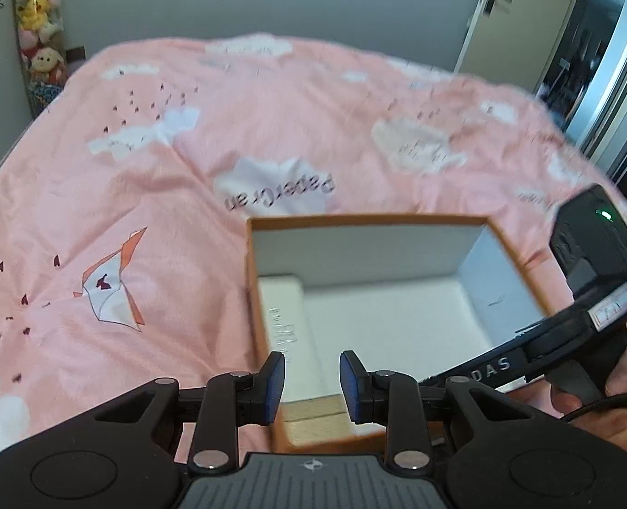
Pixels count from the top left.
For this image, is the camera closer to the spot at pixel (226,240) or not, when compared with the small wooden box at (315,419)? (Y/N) N
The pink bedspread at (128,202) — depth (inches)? 15.2 inches
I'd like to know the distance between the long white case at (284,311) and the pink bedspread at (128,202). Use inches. 9.5 inches
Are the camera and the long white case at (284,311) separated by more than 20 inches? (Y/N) N
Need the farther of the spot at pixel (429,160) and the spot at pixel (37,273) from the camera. the spot at pixel (429,160)
